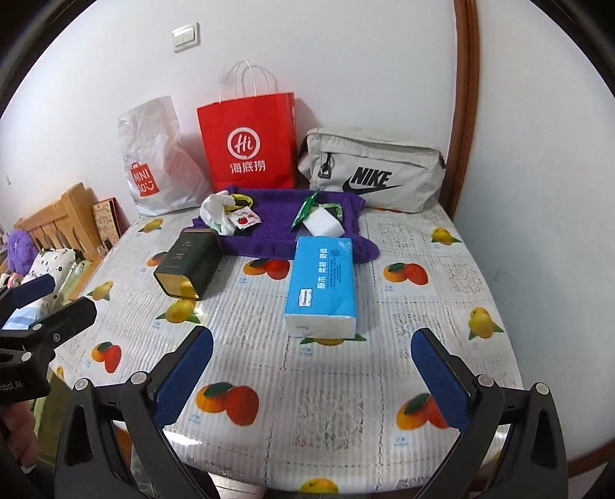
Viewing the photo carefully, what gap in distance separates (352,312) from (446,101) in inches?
27.09

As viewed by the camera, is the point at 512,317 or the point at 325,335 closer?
the point at 325,335

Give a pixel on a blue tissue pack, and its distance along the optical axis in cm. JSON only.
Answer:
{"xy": [323, 284], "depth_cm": 30.5}

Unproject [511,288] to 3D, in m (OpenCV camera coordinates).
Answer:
(0.483, 0.068, 0.423)

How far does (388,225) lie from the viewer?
0.507 meters

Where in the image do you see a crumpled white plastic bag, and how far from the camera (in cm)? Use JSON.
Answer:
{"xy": [215, 209], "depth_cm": 45.9}

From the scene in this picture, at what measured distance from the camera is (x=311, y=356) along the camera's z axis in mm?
289

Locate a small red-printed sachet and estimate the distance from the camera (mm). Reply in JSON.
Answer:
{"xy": [244, 221], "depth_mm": 488}

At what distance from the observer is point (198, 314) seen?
0.342 m

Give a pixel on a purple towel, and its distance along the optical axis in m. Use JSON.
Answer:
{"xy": [277, 230], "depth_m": 0.494}

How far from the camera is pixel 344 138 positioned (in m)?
0.503

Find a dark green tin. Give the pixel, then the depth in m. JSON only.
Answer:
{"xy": [188, 265], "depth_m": 0.336}

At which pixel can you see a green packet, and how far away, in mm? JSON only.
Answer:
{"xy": [306, 209], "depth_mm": 496}

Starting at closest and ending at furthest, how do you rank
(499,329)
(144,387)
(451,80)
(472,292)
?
(144,387), (499,329), (472,292), (451,80)

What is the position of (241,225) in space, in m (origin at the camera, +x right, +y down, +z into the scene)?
(-0.149, -0.074, 0.478)

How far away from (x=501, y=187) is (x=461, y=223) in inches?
9.12

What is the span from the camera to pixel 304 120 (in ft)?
1.923

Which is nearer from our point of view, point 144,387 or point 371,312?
point 144,387

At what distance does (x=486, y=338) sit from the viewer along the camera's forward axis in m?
0.281

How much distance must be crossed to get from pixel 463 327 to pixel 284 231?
0.386 metres

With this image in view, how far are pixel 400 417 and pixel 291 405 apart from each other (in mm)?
130

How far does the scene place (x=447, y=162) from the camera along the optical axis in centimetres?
62.2

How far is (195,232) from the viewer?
0.401 meters
